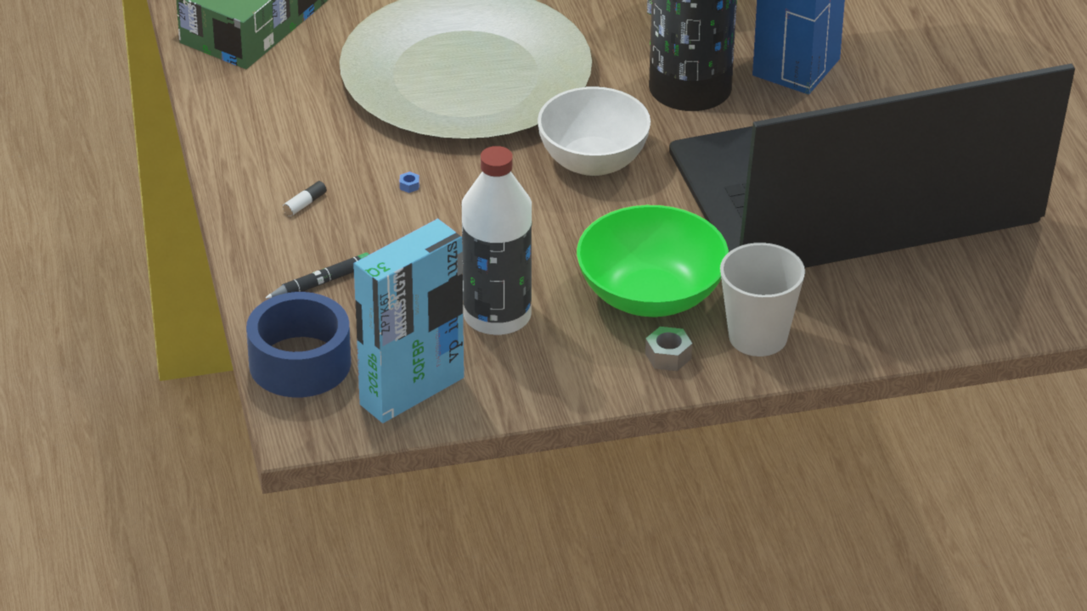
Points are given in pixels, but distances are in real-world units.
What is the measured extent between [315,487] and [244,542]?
12.9cm

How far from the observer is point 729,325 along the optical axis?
3.093 meters

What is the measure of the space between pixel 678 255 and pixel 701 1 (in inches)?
11.11

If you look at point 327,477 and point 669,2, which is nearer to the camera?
point 327,477

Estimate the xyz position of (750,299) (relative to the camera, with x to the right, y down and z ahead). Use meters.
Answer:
(0.194, -0.006, 3.036)

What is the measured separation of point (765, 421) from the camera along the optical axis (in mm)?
4189

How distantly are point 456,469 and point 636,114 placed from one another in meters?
0.916

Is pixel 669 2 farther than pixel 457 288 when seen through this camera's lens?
Yes

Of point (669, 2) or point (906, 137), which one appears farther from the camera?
point (669, 2)

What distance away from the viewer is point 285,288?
3.148 m

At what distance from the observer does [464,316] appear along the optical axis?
3.131 metres

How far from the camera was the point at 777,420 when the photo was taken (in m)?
4.191

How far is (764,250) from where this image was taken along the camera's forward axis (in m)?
3.092

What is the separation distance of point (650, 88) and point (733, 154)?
0.148 meters

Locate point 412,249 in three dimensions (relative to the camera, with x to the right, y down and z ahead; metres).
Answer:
(-0.119, -0.051, 2.941)

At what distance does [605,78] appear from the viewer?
11.253 ft

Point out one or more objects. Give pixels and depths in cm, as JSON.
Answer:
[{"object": "cup", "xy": [760, 296], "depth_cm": 303.1}, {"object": "nut", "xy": [668, 341], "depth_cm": 309.7}]

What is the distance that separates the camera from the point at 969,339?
10.222 feet
